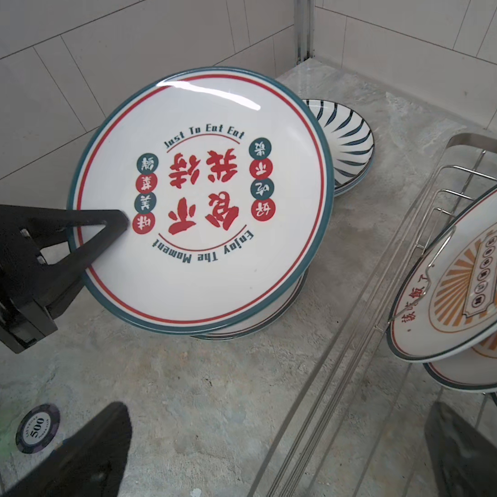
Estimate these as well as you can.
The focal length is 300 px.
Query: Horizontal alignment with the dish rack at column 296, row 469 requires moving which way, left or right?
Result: Right, no doubt.
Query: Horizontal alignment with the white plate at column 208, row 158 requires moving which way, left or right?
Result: Left, no doubt.
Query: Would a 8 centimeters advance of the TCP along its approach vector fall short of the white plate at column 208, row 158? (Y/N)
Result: Y.
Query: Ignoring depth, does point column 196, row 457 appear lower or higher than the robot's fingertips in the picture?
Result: In the picture, point column 196, row 457 appears lower than the robot's fingertips.
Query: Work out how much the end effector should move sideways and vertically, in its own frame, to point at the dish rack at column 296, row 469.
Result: Move 2.5 centimeters right and 19.0 centimeters down.
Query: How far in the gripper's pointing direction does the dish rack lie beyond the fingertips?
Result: Estimated 9.1 centimeters.
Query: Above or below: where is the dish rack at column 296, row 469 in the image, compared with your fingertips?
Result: The dish rack at column 296, row 469 appears below the fingertips in the image.
